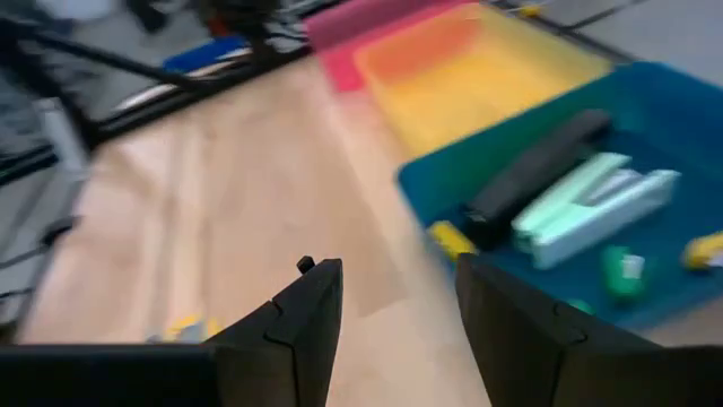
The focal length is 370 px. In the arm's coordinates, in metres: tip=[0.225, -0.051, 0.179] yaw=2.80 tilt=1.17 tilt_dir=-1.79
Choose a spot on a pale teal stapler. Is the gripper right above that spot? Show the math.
Pale teal stapler: pixel (603, 196)
Where the gripper would land: below the image
Error right in the image ≈ 0.144 m
Error up in the image ≈ 0.149 m
Image right, in the arm's axes = (cos(yaw), sin(yaw)) = (cos(2.80), sin(2.80)) = (-0.942, 0.335)
Image up, in the arm's axes = (-sin(yaw), cos(yaw)) = (-0.335, -0.942)
Move = error right * image right + error up * image up = 0.144 * (-0.942, 0.335) + 0.149 * (-0.335, -0.942) = (-0.186, -0.092) m
Goal = tip + move = (0.225, -0.051) + (-0.186, -0.092) = (0.039, -0.143) m
Distance to move = sqrt((-0.186)^2 + (-0.092)^2) = 0.208 m
Lined up (within 0.02 m)? 0.208 >= 0.02, so no
